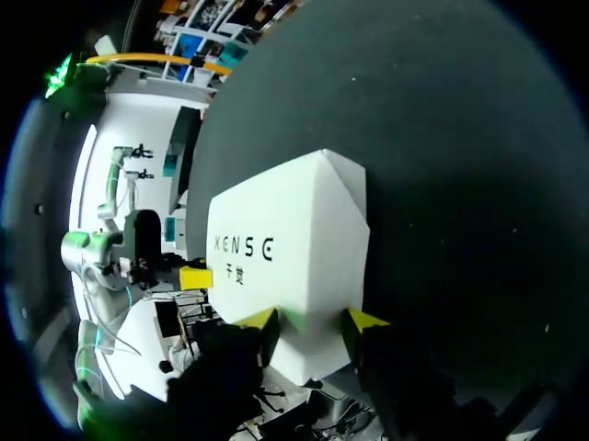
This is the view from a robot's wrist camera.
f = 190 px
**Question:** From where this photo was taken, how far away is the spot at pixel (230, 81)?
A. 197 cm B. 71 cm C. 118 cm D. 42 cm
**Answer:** D. 42 cm

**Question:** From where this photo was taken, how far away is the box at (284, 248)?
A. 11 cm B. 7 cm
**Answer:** A. 11 cm

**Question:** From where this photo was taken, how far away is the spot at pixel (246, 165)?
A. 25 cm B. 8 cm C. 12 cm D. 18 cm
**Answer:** A. 25 cm

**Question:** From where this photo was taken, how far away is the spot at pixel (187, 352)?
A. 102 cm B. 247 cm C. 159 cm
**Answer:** C. 159 cm

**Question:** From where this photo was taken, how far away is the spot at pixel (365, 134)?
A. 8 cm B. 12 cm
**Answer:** B. 12 cm

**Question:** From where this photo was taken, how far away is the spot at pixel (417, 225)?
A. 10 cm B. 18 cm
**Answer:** A. 10 cm

